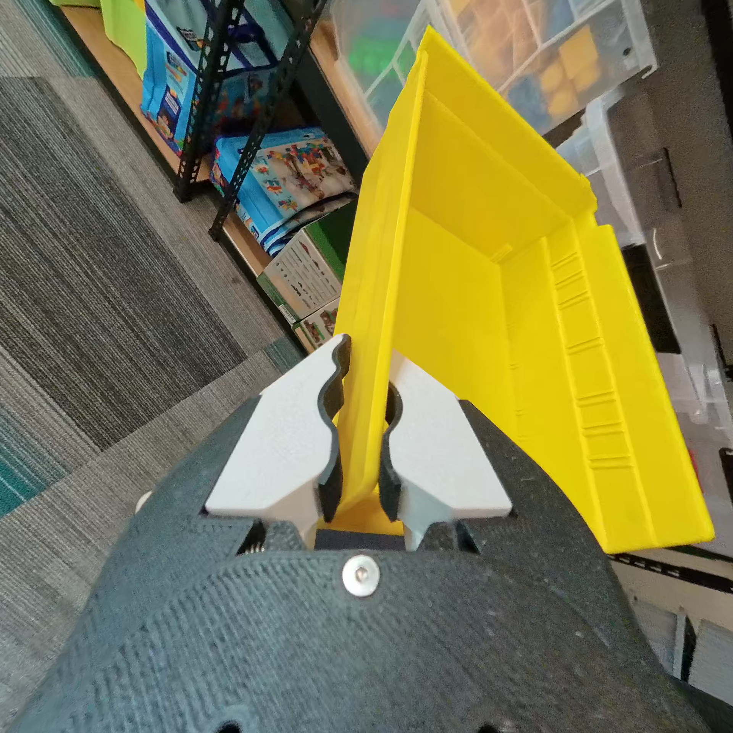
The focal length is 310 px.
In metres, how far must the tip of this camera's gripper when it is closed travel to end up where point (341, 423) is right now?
0.05

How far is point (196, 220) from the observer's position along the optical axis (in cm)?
102.1

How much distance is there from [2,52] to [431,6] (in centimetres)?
114.1

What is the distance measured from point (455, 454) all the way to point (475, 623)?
0.04 metres

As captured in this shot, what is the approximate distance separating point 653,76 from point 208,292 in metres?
1.20

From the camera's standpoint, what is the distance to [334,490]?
73 mm

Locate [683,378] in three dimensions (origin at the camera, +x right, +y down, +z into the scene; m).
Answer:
(0.370, 0.014, 0.359)

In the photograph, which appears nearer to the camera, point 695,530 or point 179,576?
point 179,576

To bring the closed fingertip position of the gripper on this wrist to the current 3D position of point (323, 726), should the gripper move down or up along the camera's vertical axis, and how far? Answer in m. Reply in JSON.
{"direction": "down", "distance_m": 0.057}

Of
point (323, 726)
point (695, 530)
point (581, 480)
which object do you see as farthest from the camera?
point (581, 480)

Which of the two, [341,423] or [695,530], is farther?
[695,530]

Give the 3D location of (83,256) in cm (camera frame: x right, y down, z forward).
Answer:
(-76.6, -29.8, 83.1)

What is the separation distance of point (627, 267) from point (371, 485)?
0.38 metres

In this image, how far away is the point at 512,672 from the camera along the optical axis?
0.04m

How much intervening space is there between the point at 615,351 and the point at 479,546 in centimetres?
23.7

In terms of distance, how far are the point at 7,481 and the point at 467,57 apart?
120.1 cm

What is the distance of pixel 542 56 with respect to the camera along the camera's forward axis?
0.39 m

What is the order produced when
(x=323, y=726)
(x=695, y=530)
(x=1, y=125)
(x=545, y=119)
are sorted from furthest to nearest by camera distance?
(x=1, y=125), (x=545, y=119), (x=695, y=530), (x=323, y=726)

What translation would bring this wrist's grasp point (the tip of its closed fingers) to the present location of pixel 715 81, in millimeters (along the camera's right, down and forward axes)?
(647, -514, 417)

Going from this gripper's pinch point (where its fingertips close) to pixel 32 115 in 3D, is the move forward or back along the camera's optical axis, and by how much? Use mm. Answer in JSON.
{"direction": "forward", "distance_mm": 657}

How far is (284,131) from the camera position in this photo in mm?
988

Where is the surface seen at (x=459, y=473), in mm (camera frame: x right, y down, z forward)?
(22, 25, 72)

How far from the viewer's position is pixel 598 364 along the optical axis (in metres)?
0.23

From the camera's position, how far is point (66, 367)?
77.7 cm

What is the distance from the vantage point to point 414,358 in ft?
0.74

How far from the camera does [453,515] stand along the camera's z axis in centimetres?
6.3

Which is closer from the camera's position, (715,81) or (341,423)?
(341,423)
